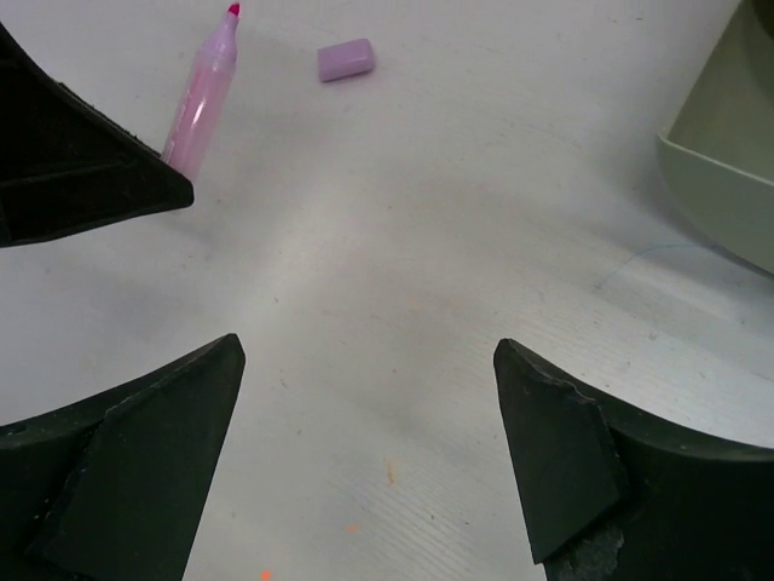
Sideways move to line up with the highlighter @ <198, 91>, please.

8.2 centimeters to the left

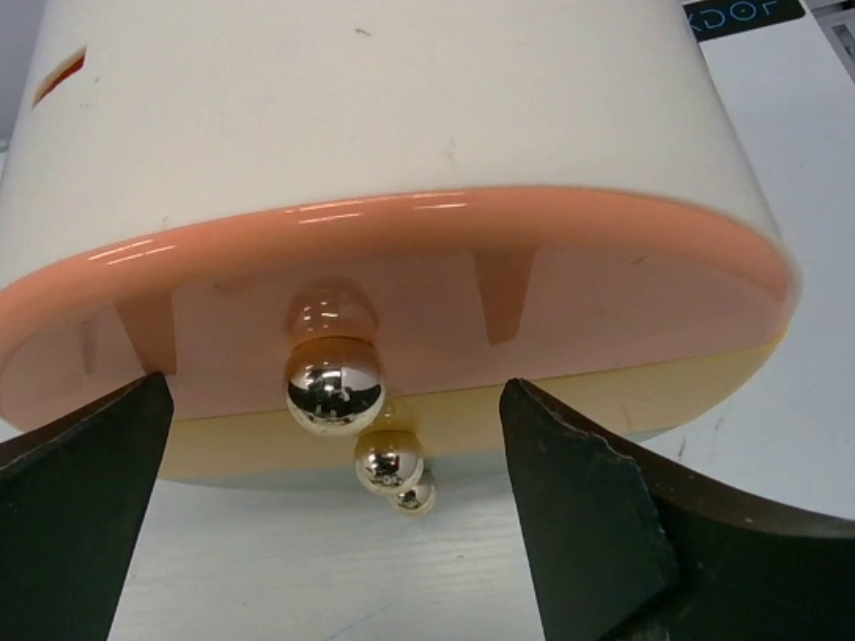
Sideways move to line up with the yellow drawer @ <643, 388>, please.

8.8 centimeters to the right

